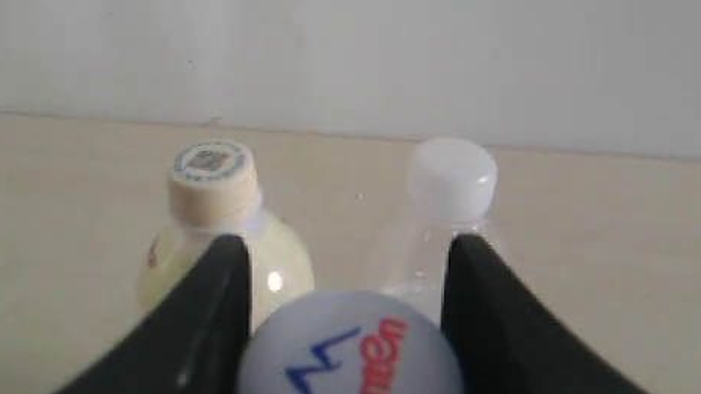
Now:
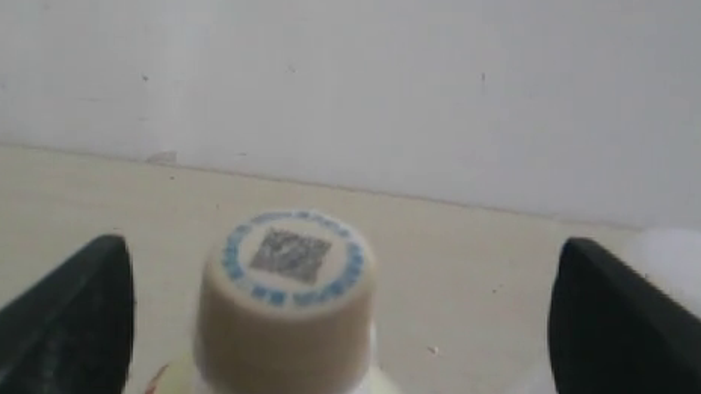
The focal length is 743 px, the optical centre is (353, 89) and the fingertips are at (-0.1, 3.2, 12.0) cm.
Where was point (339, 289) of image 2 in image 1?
[227, 173]
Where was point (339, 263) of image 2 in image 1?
[230, 163]
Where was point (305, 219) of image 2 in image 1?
[219, 143]
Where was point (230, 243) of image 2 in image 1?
[178, 156]
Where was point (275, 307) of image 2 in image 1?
[196, 182]
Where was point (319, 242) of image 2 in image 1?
[223, 154]
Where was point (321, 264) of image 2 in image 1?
[221, 164]
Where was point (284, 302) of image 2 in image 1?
[201, 180]
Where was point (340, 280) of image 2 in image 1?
[229, 170]
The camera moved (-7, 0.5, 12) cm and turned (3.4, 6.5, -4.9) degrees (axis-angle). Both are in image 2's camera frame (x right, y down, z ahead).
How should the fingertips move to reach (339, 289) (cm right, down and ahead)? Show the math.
Same point in image 1: (227, 173)
Lens distortion: small
With the camera's turn undone = (227, 173) rotated by (-3.4, -6.5, 4.9) degrees = (128, 206)
Shift in x = 128 - 339 = -211 px
Pixels from centre = 128 - 353 = -225 px
Depth = (focal length × move right - pixels from centre × move ahead) / shift = (743 × (-7) - (-225) × 12) / (-211) = (-5201 - (-2700)) / (-211) = -2501 / (-211) = 11.9 cm
Right of the camera = (x - centre x) × depth / focal length = (339 - 353) × 11.9 / 743 = -0.2 cm
Down from the camera = (y - centre y) × depth / focal length = (289 - 89) × 11.9 / 743 = 3.2 cm
Offset = (right, down, depth) - fingertips = (-0.2, 3.2, 11.9) - (-0.1, 3.2, 12.0) = (-0.1, 0.0, -0.1) cm
Would the fingertips close on that exact spot? yes
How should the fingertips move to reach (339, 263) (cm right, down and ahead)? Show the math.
Same point in image 1: (230, 163)
Lens distortion: small
With the camera's turn undone = (230, 163) rotated by (-3.4, -6.5, 4.9) degrees = (132, 196)
Shift in x = 132 - 339 = -207 px
Pixels from centre = 132 - 353 = -221 px
Depth = (focal length × move right - pixels from centre × move ahead) / shift = (743 × (-7) - (-221) × 12) / (-207) = (-5201 - (-2652)) / (-207) = -2549 / (-207) = 12.3 cm
Right of the camera = (x - centre x) × depth / focal length = (339 - 353) × 12.3 / 743 = -0.2 cm
Down from the camera = (y - centre y) × depth / focal length = (263 - 89) × 12.3 / 743 = 2.9 cm
Offset = (right, down, depth) - fingertips = (-0.2, 2.9, 12.3) - (-0.1, 3.2, 12.0) = (-0.1, -0.3, 0.3) cm
Would the fingertips close on that exact spot? yes
